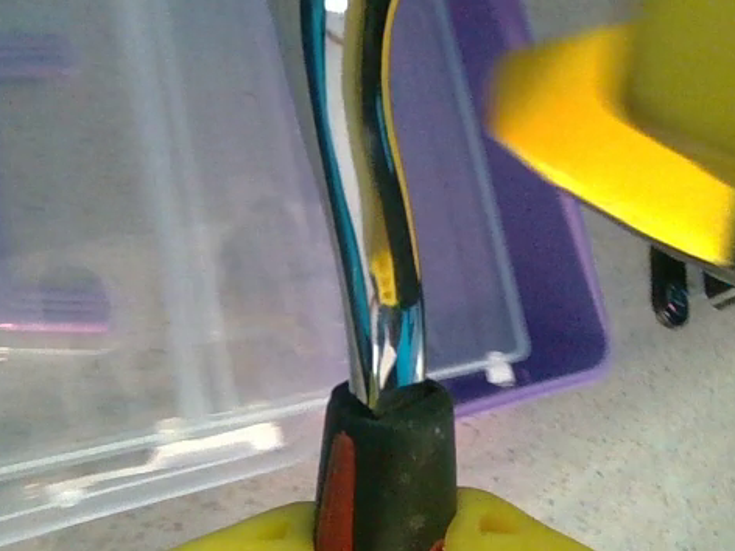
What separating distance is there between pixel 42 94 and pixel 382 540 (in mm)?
272

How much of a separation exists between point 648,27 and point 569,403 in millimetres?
370

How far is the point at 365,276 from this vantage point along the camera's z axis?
0.069 m

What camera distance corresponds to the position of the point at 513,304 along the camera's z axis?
0.832ft

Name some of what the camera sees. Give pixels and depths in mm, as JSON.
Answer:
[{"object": "chrome ratchet wrench", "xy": [377, 234], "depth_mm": 68}]

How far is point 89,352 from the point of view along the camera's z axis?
253 millimetres

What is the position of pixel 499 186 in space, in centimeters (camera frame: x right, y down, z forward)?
(8.1, -5.5, 37.8)

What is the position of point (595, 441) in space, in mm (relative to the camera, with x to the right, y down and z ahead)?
(154, 112, 403)

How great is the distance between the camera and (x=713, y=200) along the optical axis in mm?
126

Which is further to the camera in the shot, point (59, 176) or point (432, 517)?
point (59, 176)

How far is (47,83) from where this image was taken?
273 mm

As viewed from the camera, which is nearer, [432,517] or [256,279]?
[432,517]

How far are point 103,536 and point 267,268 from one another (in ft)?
0.461

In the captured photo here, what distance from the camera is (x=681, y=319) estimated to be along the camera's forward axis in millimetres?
480

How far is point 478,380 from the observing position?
0.277 m

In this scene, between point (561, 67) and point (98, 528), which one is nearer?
point (561, 67)

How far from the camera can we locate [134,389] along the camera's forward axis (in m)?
0.259

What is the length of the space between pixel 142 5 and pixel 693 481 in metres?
0.484
